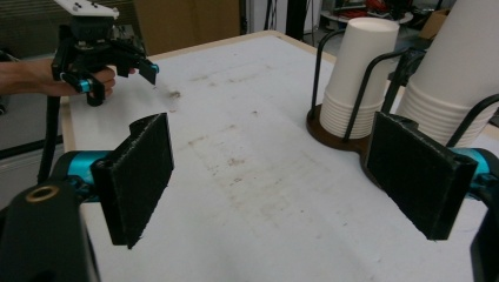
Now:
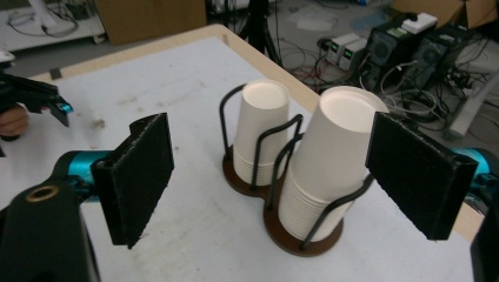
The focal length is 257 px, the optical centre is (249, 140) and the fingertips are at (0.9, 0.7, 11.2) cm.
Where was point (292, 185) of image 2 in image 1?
[418, 99]
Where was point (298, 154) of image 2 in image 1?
[427, 62]
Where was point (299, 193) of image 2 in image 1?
[429, 105]
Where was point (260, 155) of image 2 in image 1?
[364, 93]
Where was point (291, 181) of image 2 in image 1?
[416, 95]
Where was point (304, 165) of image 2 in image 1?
[435, 71]
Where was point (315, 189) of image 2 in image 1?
[454, 95]
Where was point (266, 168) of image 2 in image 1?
[367, 112]
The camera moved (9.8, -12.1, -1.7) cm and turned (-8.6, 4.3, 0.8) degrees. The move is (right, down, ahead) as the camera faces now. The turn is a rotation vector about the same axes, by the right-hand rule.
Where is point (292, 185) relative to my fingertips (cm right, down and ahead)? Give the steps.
Match in image 1: (418, 99)
Lens distortion: small
Corrected for the turn = (418, 99) rotated by (8.6, -4.3, -0.8) degrees = (396, 59)
Disparity in y = 59 - 185 = -126 px
Pixels from centre = 59 - 140 = -81 px
Depth = (focal length * move down - pixels from centre * move ahead) / disparity = (257 * (-12.1) - (-81) * (-1.7)) / (-126) = (-3109.7 - 137.7) / (-126) = -3247.4 / (-126) = 25.8 cm
Right of the camera = (x - centre x) * depth / focal length = (292 - 249) * 25.8 / 257 = 4.3 cm
Down from the camera = (y - centre y) * depth / focal length = (185 - 140) * 25.8 / 257 = 4.5 cm
From the fingertips = (right, down, depth) - fingertips = (4.3, 4.5, 25.8) - (0.9, 0.7, 11.2) = (3.4, 3.8, 14.6) cm
Would the fingertips close on that exact spot? no
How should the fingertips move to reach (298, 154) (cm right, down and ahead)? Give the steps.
Match in image 1: (427, 62)
Lens distortion: small
Corrected for the turn = (427, 62) rotated by (8.6, -4.3, -0.8) degrees = (408, 20)
Disparity in y = 20 - 154 = -134 px
Pixels from centre = 20 - 140 = -120 px
Depth = (focal length * move down - pixels from centre * move ahead) / disparity = (257 * (-12.1) - (-120) * (-1.7)) / (-134) = (-3109.7 - 204) / (-134) = -3313.7 / (-134) = 24.7 cm
Right of the camera = (x - centre x) * depth / focal length = (298 - 249) * 24.7 / 257 = 4.7 cm
Down from the camera = (y - centre y) * depth / focal length = (154 - 140) * 24.7 / 257 = 1.3 cm
From the fingertips = (right, down, depth) - fingertips = (4.7, 1.3, 24.7) - (0.9, 0.7, 11.2) = (3.8, 0.6, 13.5) cm
Would the fingertips close on that exact spot? no
